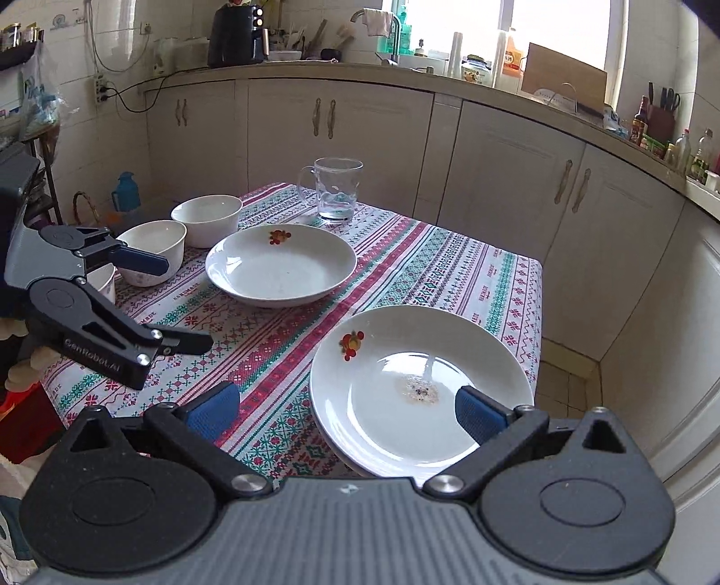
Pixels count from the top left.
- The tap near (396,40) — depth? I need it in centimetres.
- Roughly 105.0 centimeters.
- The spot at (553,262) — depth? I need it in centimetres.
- Roughly 91.5 centimeters.
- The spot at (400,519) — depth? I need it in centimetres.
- Roughly 4.7 centimeters.
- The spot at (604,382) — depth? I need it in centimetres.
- Roughly 87.6 centimeters.
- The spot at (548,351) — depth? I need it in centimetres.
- Roughly 107.5 centimeters.
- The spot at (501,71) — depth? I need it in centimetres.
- Roughly 99.4 centimeters.
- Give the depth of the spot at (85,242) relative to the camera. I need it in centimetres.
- Roughly 20.4 centimeters.
